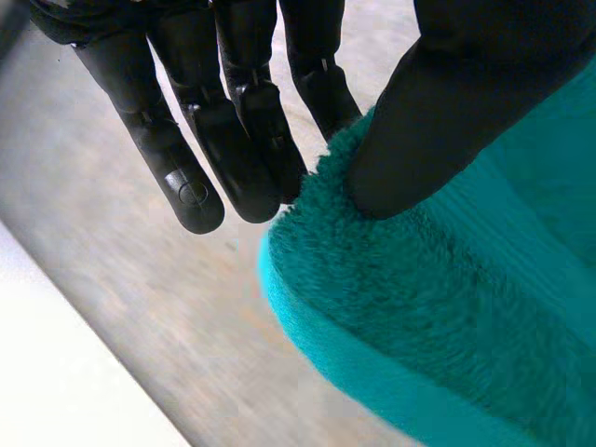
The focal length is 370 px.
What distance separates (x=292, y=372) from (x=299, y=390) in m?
0.028

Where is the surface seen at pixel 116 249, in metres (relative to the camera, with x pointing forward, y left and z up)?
(0.771, 0.385, -0.048)

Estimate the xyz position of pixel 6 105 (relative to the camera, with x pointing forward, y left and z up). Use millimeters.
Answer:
(1093, 883, 365)

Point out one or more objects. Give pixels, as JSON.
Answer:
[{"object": "towel", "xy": [438, 318]}]

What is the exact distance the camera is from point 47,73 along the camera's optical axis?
104.4 centimetres

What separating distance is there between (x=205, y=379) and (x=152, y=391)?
122 mm

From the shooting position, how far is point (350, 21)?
2.223 feet

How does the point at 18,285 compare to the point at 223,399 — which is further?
the point at 18,285

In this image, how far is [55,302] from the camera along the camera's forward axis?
791mm

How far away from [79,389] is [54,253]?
0.343 meters

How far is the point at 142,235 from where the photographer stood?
75.1 cm

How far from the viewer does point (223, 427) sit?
1.907 ft

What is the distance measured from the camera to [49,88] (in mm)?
1021

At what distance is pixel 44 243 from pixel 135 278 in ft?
1.060

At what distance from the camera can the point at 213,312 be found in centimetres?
64.0

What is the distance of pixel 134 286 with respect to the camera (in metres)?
0.727

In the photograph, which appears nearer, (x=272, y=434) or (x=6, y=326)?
(x=272, y=434)

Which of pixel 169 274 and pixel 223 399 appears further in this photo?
pixel 169 274
